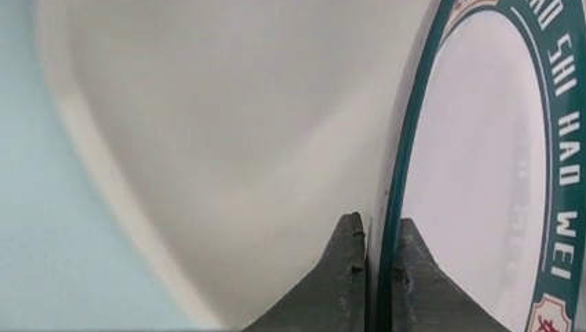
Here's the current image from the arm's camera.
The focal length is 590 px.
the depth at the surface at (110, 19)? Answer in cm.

28.6 centimeters

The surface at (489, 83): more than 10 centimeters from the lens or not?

Yes

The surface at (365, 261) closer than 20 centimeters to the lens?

Yes

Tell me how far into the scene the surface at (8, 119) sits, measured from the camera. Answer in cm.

26.4 centimeters

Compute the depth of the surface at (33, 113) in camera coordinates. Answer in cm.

27.0 centimeters

